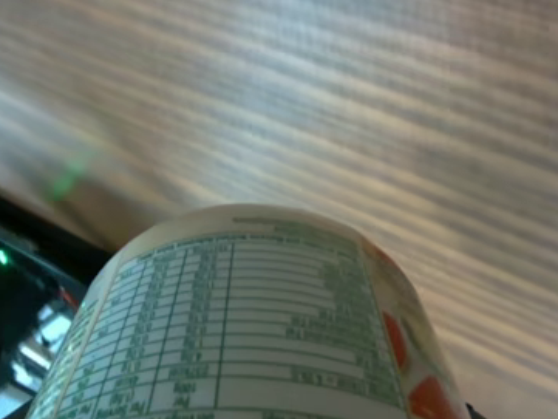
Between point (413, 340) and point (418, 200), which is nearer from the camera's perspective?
point (413, 340)

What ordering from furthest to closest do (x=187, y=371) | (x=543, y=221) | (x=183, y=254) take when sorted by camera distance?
(x=543, y=221) > (x=183, y=254) > (x=187, y=371)

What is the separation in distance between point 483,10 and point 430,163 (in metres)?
0.043

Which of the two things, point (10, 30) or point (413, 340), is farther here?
point (10, 30)

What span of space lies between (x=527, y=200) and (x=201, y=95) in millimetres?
95

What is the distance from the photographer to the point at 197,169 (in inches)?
7.46

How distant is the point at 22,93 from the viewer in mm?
210

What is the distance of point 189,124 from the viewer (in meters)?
0.169

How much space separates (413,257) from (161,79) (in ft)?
0.327

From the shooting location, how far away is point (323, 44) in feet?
0.390

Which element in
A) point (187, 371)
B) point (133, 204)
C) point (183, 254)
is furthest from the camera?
point (133, 204)

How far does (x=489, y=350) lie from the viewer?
0.191m

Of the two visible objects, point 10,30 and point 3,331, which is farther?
point 3,331

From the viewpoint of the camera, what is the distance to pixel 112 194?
24.7cm

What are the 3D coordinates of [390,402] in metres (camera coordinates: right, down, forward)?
(0.014, 0.024, 0.062)

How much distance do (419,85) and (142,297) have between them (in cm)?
7.8

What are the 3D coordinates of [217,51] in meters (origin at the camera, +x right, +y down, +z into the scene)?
(-0.017, -0.043, 0.136)

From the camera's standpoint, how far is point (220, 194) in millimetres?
196

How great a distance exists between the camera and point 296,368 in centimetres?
6.1

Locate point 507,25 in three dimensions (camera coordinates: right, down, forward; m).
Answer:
(0.042, -0.034, 0.096)

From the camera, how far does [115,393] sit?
0.059 m

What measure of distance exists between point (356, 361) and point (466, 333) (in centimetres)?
14.0

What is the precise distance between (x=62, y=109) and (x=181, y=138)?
63mm
